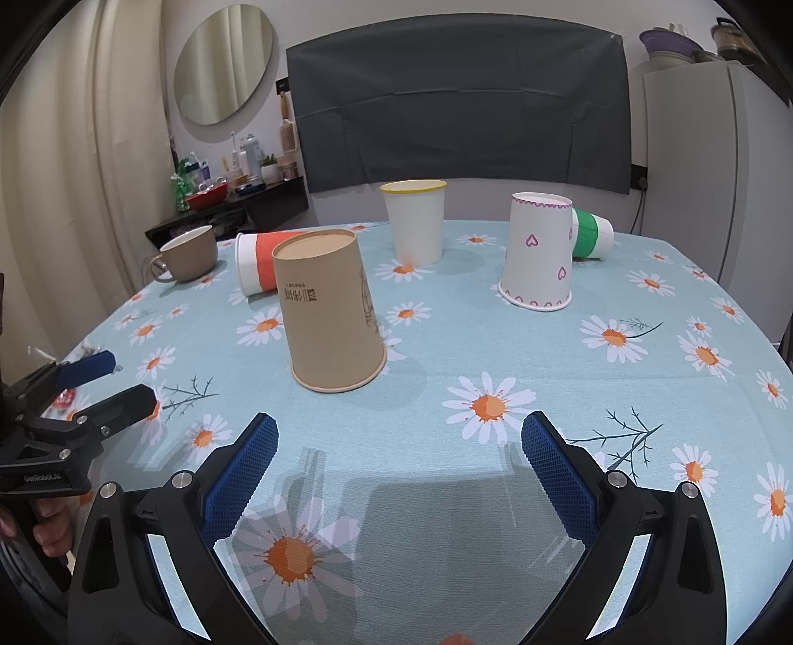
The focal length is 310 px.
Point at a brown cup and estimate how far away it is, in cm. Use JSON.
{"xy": [332, 310], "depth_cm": 16.6}
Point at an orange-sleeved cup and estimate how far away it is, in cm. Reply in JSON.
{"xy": [258, 263], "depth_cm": 28.7}
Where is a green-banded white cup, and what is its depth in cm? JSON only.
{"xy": [593, 238], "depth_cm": 29.2}
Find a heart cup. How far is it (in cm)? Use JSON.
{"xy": [540, 251], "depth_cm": 21.9}
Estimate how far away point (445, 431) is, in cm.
15.8
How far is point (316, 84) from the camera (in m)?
0.774
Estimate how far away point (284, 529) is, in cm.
11.6
